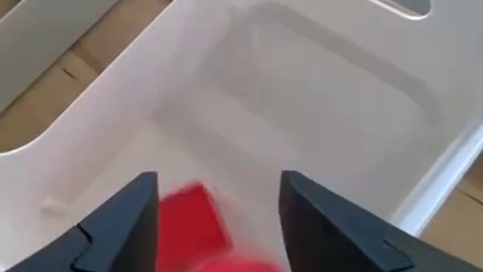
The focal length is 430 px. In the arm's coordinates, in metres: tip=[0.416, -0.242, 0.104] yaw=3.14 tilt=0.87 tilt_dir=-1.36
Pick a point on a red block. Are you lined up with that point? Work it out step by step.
Red block: pixel (193, 239)
Spot straight below the gripper: (260, 257)
Gap right in the image ≈ -0.027 m
Gap up in the image ≈ 0.004 m
Image right, in the arm's axes = (cos(yaw), sin(yaw)) = (cos(3.14), sin(3.14)) = (-1.000, 0.002)
Image up, in the arm's axes = (-sin(yaw), cos(yaw)) = (-0.002, -1.000)
Move = gap right · image right + gap up · image up = -0.027 · (-1.000, 0.002) + 0.004 · (-0.002, -1.000) = (0.027, -0.004) m
New position = tip + move = (0.416, -0.242) + (0.027, -0.004) = (0.443, -0.246) m
Distance to move = √(0.027² + (-0.004)²) = 0.027 m
Lined up (within 0.02 m)? 0.027 ≥ 0.02, so no
